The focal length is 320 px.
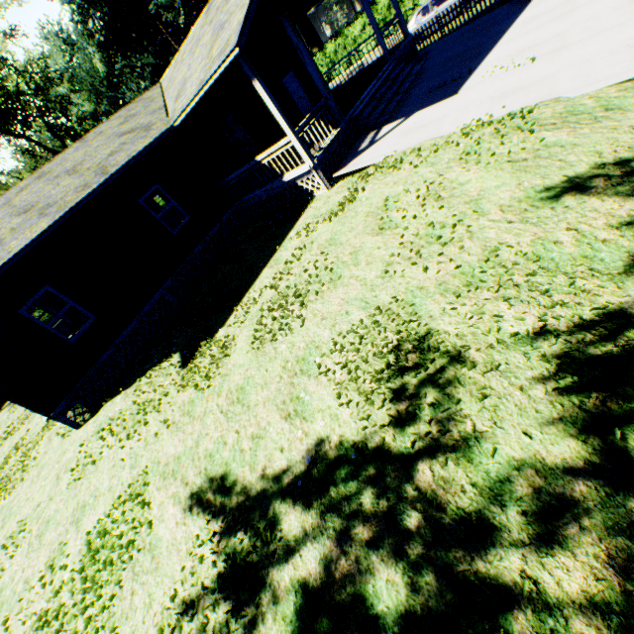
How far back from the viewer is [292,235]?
33.4ft

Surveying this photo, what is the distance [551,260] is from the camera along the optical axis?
13.4 ft

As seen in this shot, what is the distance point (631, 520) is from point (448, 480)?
137cm

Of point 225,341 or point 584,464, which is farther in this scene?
point 225,341

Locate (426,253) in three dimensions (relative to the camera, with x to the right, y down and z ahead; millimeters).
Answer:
(1813, -1058, 5250)

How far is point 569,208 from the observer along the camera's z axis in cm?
439

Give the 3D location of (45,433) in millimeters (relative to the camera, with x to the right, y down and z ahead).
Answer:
(-10113, 4329, 11789)

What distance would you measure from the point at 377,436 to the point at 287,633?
206 cm

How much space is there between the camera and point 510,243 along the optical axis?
4.47 meters

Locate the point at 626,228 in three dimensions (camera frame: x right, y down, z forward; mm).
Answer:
(3799, -1088, 3891)

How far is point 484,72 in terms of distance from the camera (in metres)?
9.38

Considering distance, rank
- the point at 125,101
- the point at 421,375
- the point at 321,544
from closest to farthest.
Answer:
the point at 321,544 → the point at 421,375 → the point at 125,101

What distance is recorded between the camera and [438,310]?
4.41 metres

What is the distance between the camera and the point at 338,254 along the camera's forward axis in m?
6.94

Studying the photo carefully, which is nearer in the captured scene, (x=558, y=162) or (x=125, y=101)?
(x=558, y=162)

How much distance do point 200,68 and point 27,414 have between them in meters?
17.3

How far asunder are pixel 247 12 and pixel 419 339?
9.22 m

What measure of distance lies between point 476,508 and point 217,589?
123 inches

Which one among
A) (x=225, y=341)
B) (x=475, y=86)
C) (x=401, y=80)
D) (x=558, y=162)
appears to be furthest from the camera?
(x=401, y=80)

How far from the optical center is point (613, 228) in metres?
3.96

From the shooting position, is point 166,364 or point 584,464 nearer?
point 584,464

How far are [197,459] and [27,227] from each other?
880 centimetres

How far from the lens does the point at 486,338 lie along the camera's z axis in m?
3.79
